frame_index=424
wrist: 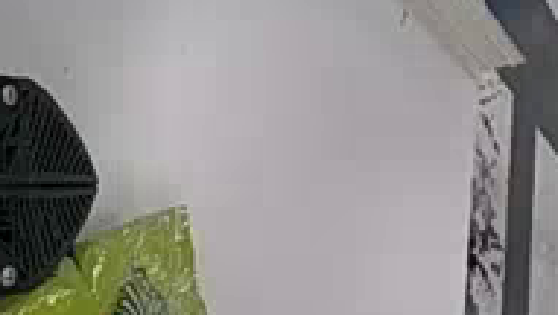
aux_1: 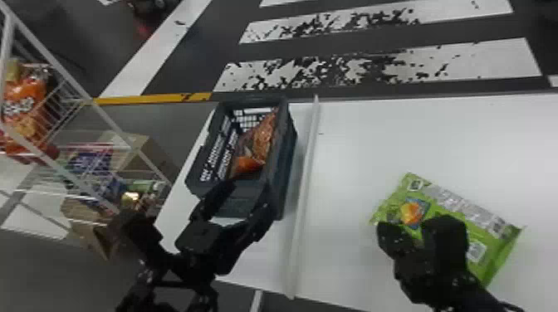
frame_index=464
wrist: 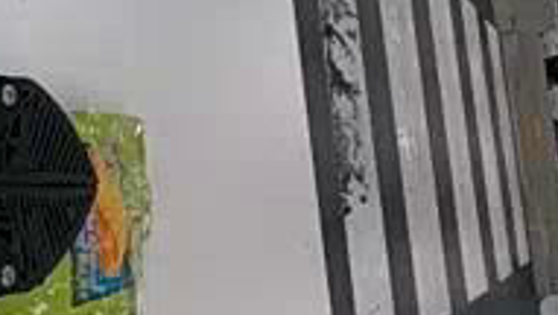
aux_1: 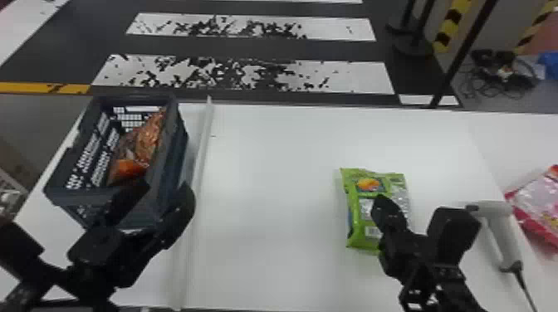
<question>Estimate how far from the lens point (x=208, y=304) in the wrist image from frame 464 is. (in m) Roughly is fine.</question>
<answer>0.4</answer>
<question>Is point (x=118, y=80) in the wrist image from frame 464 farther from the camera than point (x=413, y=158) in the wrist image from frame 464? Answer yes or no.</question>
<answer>No</answer>
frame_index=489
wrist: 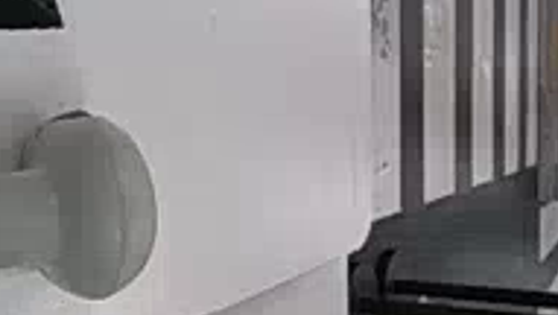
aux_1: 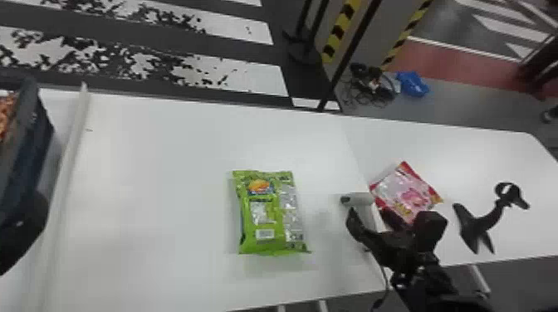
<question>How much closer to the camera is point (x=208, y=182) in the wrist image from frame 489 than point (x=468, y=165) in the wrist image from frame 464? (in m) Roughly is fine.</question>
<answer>4.0</answer>
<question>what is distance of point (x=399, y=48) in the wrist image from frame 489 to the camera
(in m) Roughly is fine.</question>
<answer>2.8</answer>
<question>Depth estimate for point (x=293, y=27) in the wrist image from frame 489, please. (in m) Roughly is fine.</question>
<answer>0.5</answer>
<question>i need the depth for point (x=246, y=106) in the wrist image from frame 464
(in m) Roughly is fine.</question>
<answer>0.5</answer>
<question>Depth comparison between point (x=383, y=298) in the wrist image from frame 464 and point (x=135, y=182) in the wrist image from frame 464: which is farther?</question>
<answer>point (x=383, y=298) in the wrist image from frame 464</answer>
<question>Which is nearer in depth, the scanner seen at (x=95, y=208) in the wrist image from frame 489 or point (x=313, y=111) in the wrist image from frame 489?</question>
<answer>scanner seen at (x=95, y=208) in the wrist image from frame 489</answer>
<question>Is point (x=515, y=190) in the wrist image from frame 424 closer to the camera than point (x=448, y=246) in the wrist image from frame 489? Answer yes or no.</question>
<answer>Yes</answer>
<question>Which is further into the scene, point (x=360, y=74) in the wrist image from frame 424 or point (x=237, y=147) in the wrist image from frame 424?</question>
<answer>point (x=360, y=74) in the wrist image from frame 424</answer>
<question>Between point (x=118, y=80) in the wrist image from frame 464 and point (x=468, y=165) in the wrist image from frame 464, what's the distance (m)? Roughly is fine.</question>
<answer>4.2</answer>
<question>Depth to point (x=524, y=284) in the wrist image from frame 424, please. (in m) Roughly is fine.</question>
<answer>2.8</answer>
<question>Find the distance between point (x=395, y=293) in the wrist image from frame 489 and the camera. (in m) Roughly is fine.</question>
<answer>2.7</answer>
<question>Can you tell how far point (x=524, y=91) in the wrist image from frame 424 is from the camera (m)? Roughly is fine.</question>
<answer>3.1</answer>
